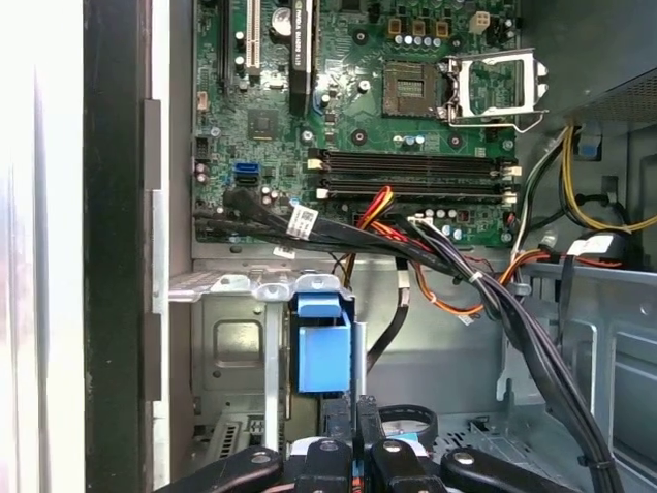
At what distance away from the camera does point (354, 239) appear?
0.772 ft

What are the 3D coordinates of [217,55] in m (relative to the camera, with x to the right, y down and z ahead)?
(-0.078, -0.134, 0.286)

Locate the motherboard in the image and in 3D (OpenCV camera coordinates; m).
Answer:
(410,122), at (0.062, -0.094, 0.312)

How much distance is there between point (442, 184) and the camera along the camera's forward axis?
306mm

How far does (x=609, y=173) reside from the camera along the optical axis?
1.124 ft

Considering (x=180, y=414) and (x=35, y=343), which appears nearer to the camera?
(x=180, y=414)

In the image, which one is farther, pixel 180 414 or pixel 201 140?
pixel 201 140

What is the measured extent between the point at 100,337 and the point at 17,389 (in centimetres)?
23.3

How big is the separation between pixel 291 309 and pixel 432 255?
0.122 m

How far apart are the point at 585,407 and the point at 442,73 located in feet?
0.795

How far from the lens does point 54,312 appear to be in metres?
0.299

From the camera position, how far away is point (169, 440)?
0.491 feet

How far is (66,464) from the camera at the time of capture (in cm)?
30.3

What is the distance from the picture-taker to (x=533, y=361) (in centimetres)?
22.2

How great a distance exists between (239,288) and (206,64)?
206 mm

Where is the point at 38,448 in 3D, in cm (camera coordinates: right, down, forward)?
(-21.7, 15.1, 30.1)

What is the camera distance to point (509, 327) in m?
0.246

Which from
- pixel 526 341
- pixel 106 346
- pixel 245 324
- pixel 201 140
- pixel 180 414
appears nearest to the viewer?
pixel 106 346
